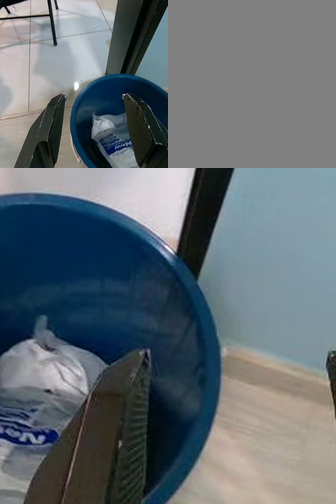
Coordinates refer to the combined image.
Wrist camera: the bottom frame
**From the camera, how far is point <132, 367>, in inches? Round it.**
Roughly 4 inches.

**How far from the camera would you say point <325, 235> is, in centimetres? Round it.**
Roughly 44 centimetres.

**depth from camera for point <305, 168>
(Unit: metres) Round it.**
Roughly 0.38 metres.

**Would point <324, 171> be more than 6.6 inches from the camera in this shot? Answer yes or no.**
Yes.

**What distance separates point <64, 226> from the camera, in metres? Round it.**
Roughly 0.48 metres.

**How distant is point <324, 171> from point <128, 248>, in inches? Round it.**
Roughly 8 inches.

